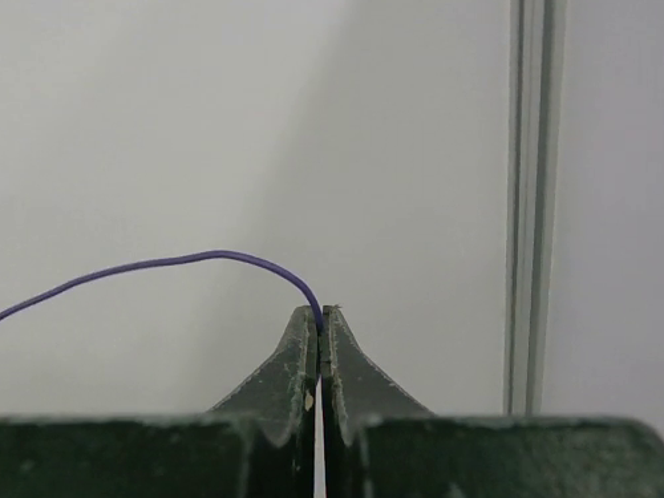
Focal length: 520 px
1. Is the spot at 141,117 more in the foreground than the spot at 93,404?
Yes.
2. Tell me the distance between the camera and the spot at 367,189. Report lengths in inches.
About 18.0 inches.
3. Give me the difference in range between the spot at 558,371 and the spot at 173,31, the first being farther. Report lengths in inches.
About 5.1 inches.
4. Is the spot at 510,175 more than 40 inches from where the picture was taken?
No.
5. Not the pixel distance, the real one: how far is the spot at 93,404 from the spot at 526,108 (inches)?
About 18.7 inches.
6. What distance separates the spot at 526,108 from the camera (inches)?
About 17.8 inches.
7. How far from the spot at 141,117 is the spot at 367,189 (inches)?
About 7.6 inches.
